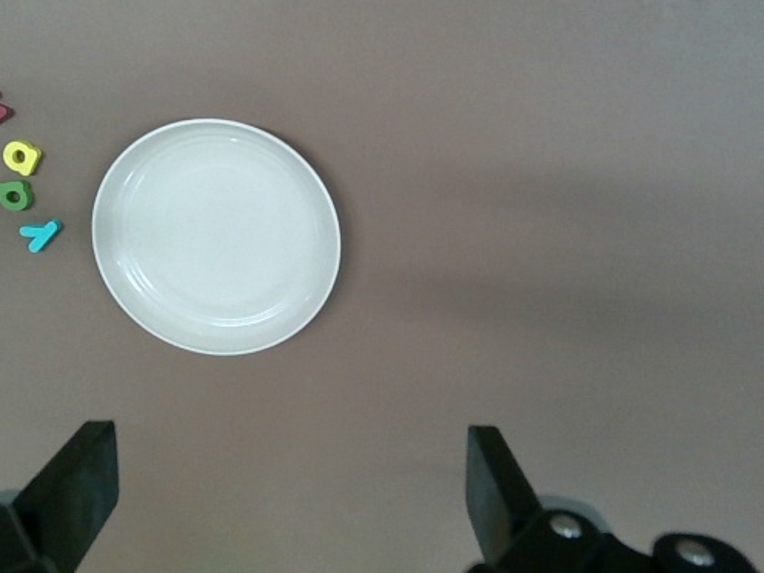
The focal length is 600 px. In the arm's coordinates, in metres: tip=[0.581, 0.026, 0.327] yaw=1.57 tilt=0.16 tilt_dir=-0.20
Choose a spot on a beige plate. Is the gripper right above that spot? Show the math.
Beige plate: at (214, 236)
Going straight down, the gripper lands at: (332, 183)
Offset right in the image ≈ -0.097 m
Offset up in the image ≈ -0.044 m
Image right, in the arm's axes = (cos(yaw), sin(yaw)) = (cos(1.57), sin(1.57)) = (0.001, 1.000)
Image up, in the arm's axes = (-sin(yaw), cos(yaw)) = (-1.000, 0.001)
Move = offset right × image right + offset up × image up = -0.097 × (0.001, 1.000) + (-0.044) × (-1.000, 0.001) = (0.044, -0.097) m
New position = tip + move = (0.581, 0.026) + (0.044, -0.097) = (0.625, -0.071) m
Distance to move = √(0.044² + (-0.097)²) = 0.107 m
Lined up (within 0.02 m)? 0.107 ≥ 0.02, so no
